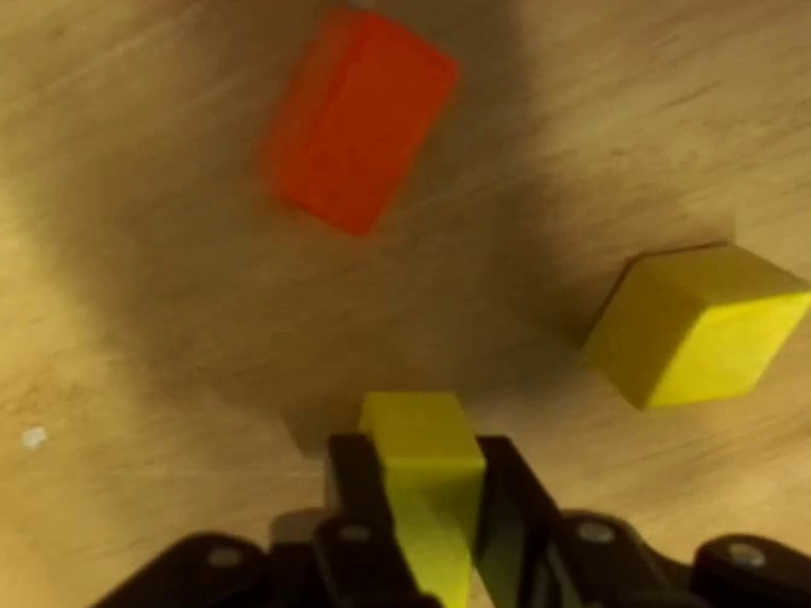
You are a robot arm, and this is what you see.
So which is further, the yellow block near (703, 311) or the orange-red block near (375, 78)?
The yellow block.

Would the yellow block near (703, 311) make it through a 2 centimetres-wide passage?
No.

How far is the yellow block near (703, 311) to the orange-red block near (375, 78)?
Roughly 71 millimetres.

